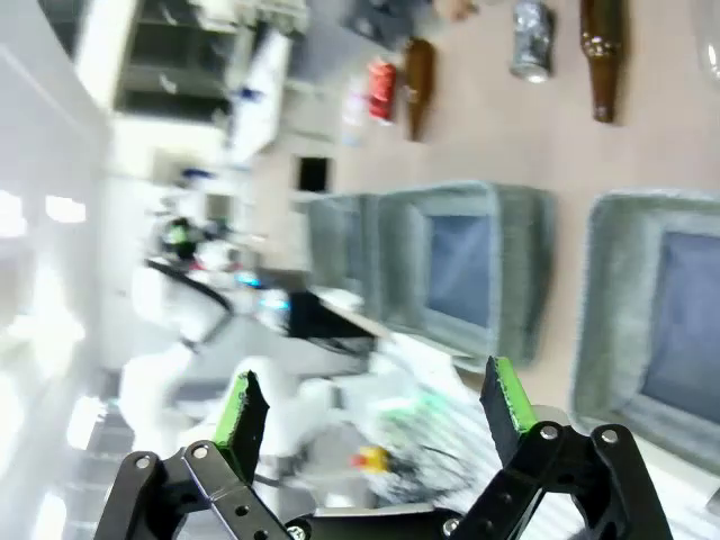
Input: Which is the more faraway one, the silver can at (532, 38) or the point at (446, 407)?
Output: the point at (446, 407)
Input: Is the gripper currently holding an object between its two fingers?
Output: No, it is empty.
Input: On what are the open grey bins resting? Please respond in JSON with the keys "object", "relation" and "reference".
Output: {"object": "grey bins", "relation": "on", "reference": "beige table"}
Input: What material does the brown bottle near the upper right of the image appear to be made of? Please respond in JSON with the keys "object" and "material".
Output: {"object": "brown bottle", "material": "glass"}
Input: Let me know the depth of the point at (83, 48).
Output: 3818 mm
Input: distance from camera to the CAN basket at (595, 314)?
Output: 334 mm
